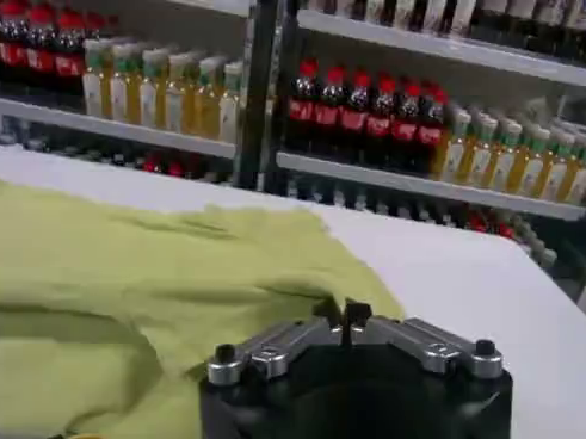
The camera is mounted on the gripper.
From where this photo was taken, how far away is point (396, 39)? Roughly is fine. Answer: 97 centimeters
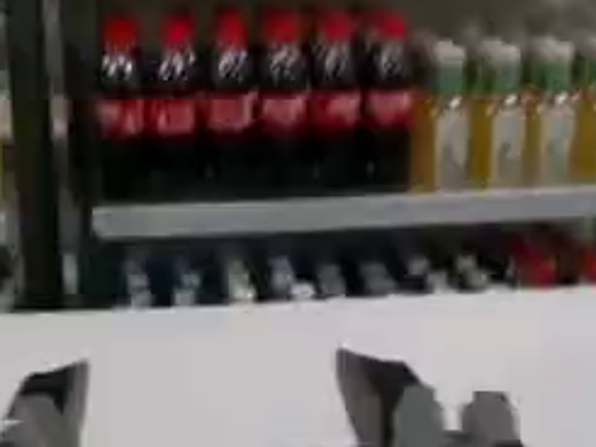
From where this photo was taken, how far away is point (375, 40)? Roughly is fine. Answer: 108 centimeters
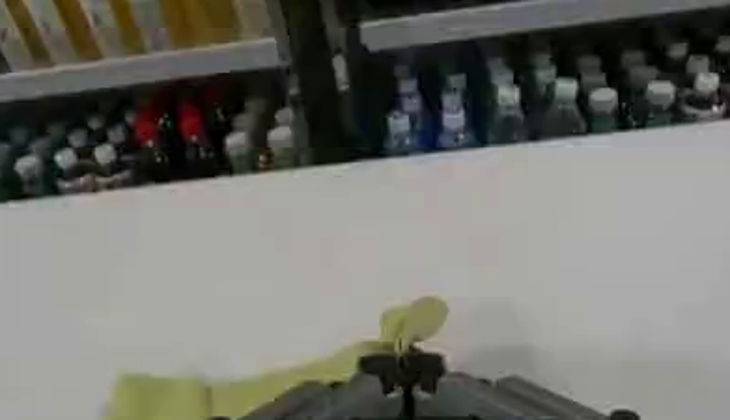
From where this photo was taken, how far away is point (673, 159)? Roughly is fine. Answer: 34 centimeters
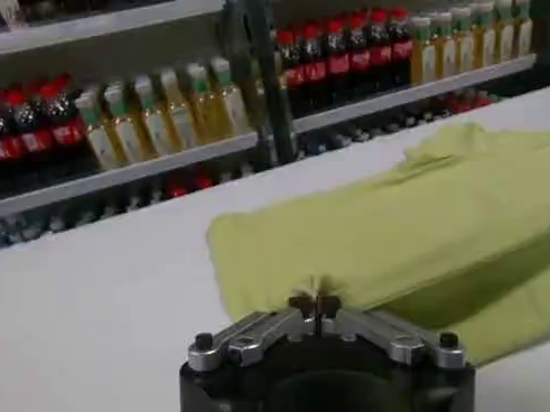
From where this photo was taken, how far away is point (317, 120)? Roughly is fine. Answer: 110 centimeters
